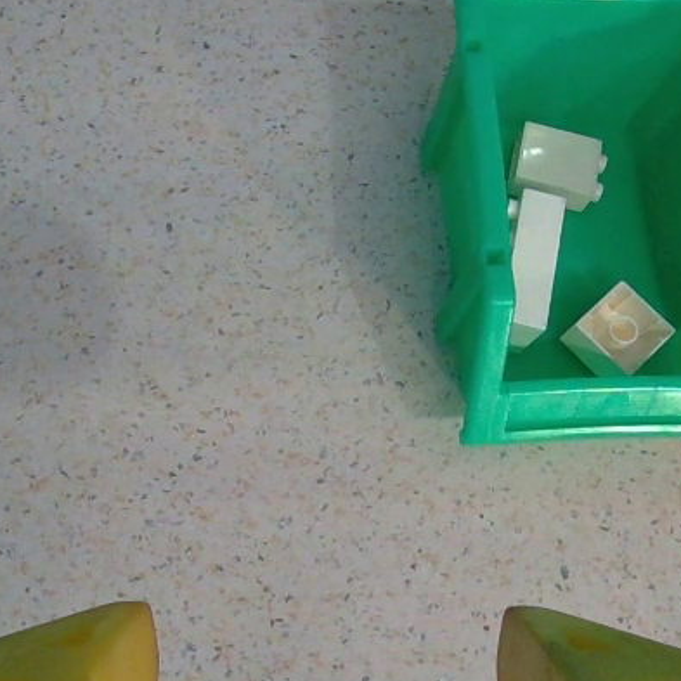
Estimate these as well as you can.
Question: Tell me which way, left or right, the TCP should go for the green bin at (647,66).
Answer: Right.

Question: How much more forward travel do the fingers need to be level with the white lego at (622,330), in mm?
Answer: 205 millimetres.

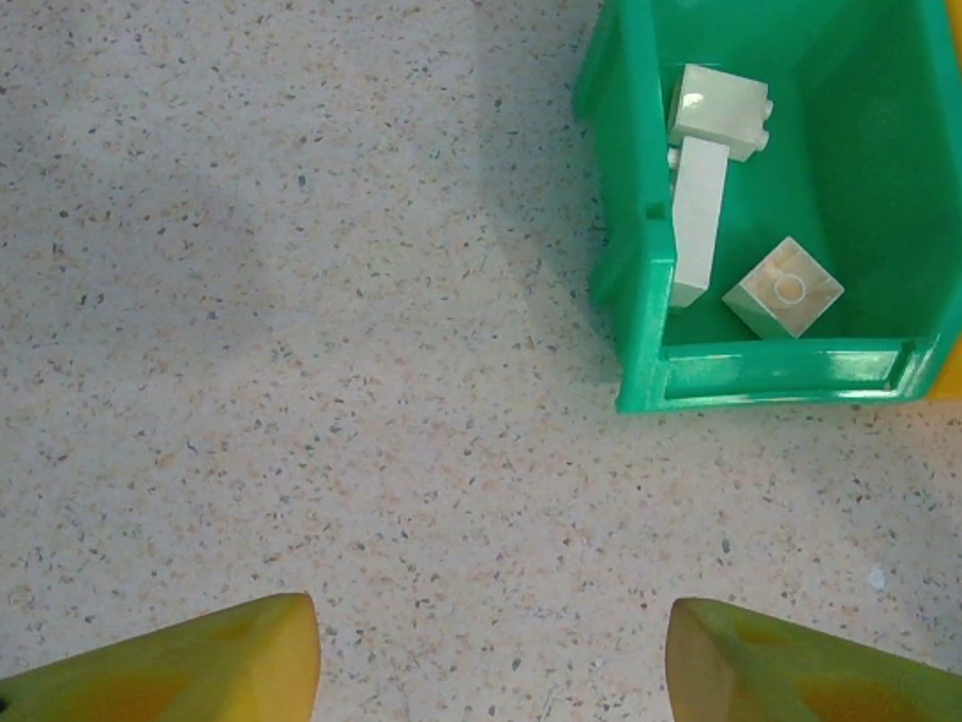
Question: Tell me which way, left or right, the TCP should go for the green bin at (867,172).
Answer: Right.

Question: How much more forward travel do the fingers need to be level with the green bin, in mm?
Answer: 222 millimetres.

